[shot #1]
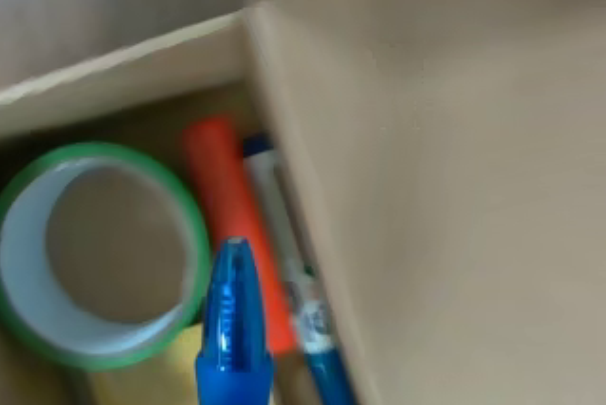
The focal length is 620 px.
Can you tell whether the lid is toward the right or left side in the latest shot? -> right
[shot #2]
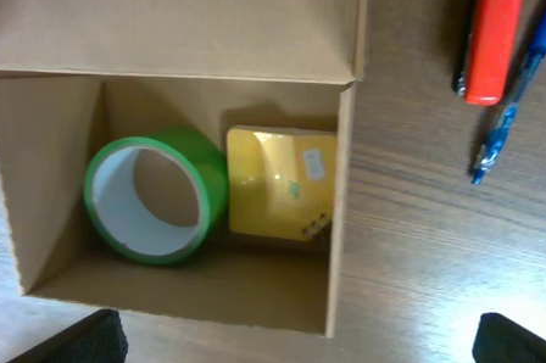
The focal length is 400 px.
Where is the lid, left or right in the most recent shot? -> left
